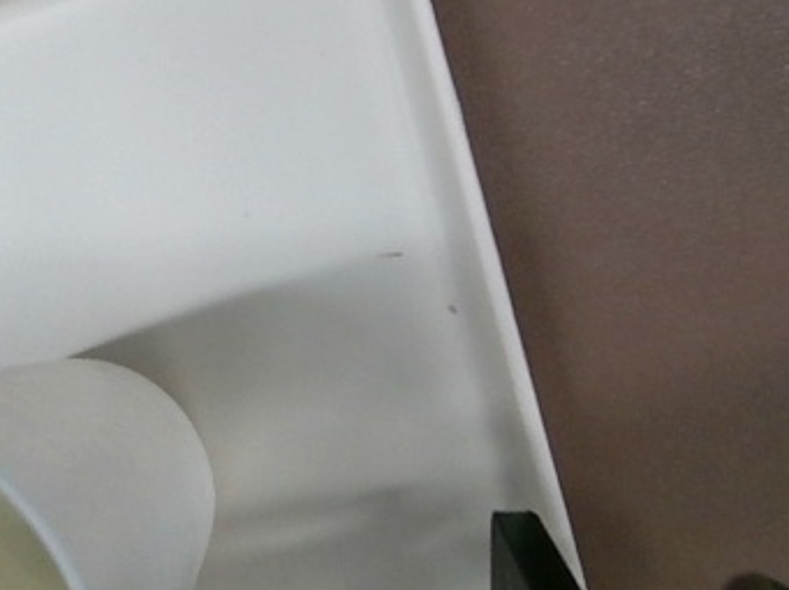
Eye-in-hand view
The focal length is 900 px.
delta to the tray at (121, 130) (gripper frame) = left by 2.4 cm, up by 7.1 cm, forward by 3.9 cm
required fingertip move to reach the cup at (38, 489) = left by 2.3 cm, up by 2.6 cm, back by 4.0 cm
